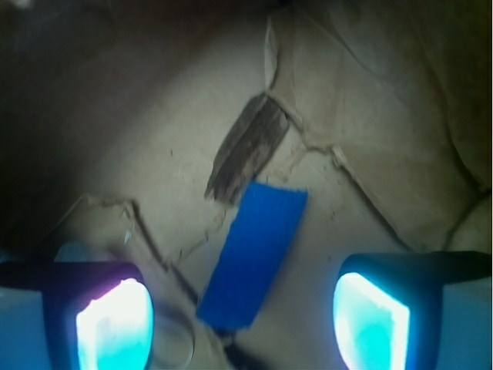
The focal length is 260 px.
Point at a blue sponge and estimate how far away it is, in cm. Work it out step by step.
Location: (263, 230)
Endpoints: (221, 329), (279, 189)
Size in the image = √((279 − 221)² + (329 − 189)²) = 152 px
Real size ≈ 7.4 cm
Distance = focal length × real size / size in the image = 260 × 7.4 / 152 = 12.7 cm
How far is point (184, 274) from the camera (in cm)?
13.5
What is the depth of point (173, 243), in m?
0.137
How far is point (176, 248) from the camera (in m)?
0.137
